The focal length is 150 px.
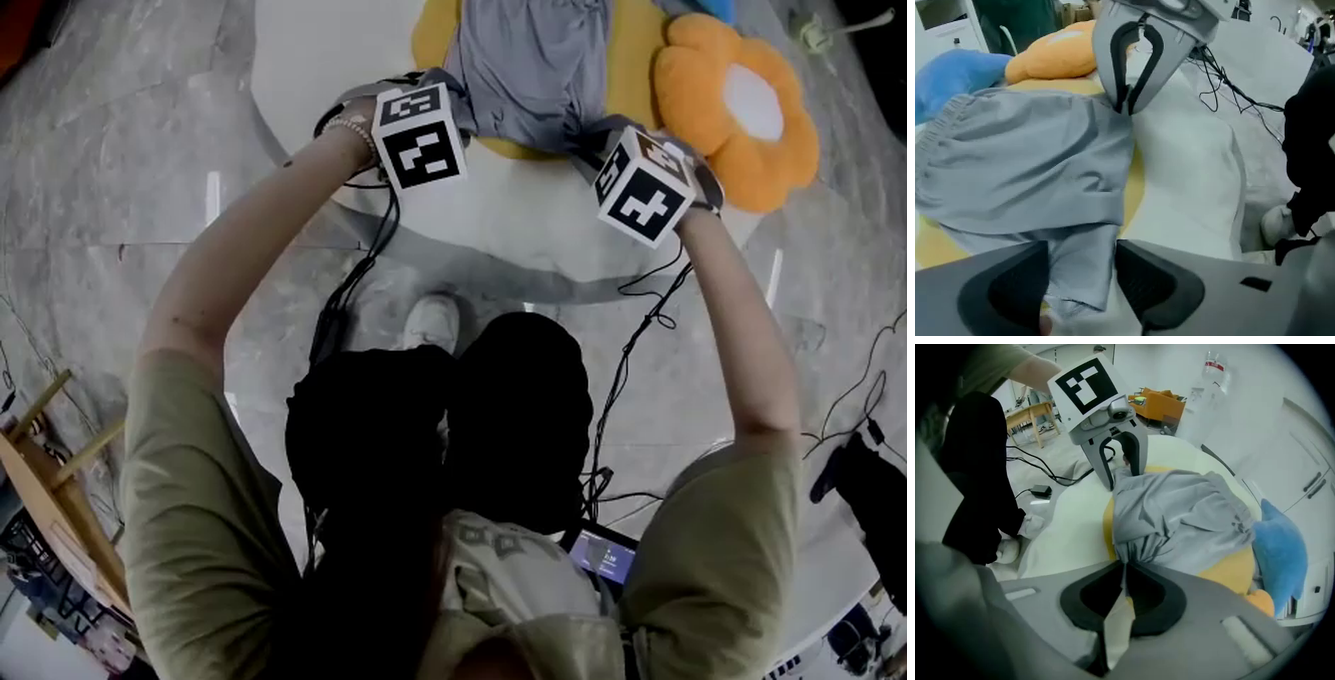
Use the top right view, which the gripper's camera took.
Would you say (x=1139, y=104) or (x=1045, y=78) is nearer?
(x=1139, y=104)

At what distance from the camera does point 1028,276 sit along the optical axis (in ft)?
0.224

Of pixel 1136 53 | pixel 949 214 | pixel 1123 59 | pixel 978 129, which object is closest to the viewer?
pixel 949 214

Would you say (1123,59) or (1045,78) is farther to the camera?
(1045,78)

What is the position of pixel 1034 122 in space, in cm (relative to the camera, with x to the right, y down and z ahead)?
(-8.8, -4.7, 12.9)

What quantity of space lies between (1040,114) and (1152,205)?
14.4cm

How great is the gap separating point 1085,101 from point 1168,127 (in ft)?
0.394

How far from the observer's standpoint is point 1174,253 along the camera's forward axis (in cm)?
8.7

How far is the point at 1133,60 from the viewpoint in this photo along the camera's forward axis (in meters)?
0.300

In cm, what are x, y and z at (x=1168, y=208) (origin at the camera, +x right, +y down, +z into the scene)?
(4.4, 4.0, 15.1)

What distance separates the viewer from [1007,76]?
0.238 meters

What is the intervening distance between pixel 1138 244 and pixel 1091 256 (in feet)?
0.117

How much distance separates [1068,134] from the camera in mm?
134

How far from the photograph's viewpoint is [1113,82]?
14.4 centimetres

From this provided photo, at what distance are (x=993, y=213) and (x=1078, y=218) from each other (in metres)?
0.075

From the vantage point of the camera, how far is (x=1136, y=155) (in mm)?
176

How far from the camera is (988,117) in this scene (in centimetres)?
11.5

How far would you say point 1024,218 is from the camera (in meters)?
0.102

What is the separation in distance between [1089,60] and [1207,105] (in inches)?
9.03

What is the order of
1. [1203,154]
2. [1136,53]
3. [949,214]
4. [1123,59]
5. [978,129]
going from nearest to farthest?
[949,214] → [978,129] → [1123,59] → [1203,154] → [1136,53]

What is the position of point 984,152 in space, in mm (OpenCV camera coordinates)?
(-134, -16, 107)

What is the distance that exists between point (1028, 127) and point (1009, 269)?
4.95 inches

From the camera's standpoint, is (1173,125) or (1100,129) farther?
(1173,125)
